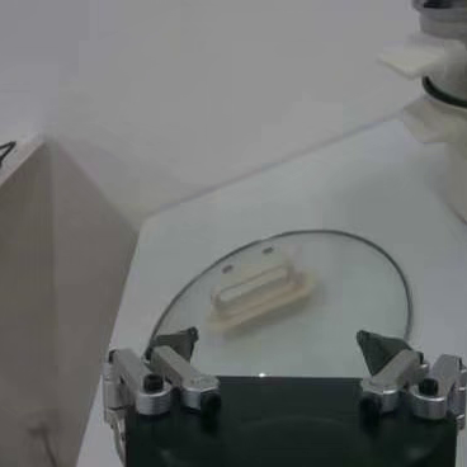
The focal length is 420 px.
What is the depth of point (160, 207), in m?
0.756
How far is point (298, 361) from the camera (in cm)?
37.9
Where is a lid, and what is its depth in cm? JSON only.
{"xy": [310, 286], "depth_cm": 40.2}
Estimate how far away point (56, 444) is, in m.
1.075
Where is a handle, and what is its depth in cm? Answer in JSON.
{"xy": [427, 56], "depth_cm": 31.5}
